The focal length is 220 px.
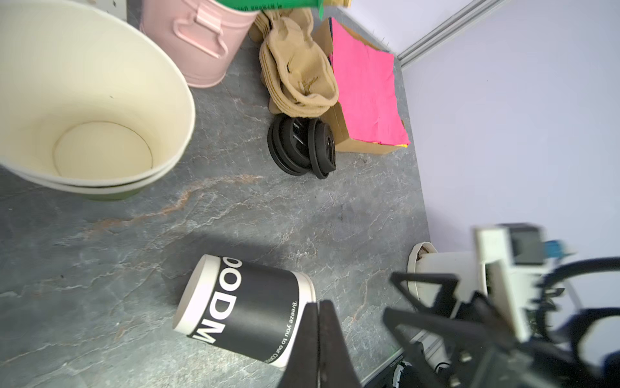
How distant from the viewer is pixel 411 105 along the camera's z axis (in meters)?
0.692

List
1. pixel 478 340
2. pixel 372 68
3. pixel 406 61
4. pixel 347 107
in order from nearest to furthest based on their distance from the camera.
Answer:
pixel 478 340 → pixel 347 107 → pixel 372 68 → pixel 406 61

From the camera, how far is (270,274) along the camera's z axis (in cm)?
19.9

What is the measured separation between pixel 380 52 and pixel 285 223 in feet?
1.332

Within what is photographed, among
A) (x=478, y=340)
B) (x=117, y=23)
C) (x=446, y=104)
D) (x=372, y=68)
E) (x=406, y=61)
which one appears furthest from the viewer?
(x=406, y=61)

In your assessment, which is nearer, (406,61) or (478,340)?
(478,340)

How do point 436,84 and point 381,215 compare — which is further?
point 436,84

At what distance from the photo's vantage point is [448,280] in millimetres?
242

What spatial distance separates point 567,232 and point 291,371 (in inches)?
26.30

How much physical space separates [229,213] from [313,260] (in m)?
0.142

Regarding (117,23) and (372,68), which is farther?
(372,68)

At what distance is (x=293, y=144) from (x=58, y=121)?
0.213 m

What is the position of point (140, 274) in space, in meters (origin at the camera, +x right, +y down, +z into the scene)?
(-0.158, 0.071, 0.200)

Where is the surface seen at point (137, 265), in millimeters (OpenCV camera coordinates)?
(-161, 63, 199)

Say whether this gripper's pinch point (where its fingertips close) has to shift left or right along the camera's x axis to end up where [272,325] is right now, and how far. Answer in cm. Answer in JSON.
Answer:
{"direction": "left", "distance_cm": 3.5}

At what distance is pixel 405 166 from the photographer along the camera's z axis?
1.921 ft

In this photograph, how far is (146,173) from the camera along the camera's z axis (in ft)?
0.374

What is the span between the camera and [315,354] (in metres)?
0.066

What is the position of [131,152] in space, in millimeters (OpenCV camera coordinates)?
(-162, -33, 195)

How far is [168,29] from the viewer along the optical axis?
0.647 ft

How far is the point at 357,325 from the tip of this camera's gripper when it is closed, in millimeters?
321

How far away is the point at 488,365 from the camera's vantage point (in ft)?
0.470

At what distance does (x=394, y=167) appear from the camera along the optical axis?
1.787 feet

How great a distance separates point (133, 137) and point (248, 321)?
18.3 centimetres

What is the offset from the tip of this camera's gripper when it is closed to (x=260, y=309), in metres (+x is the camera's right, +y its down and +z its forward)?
(-0.044, 0.042, 0.086)

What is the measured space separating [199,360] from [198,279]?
4.36 inches

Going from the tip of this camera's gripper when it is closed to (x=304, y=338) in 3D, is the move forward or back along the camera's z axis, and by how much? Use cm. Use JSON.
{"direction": "back", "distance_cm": 2.3}
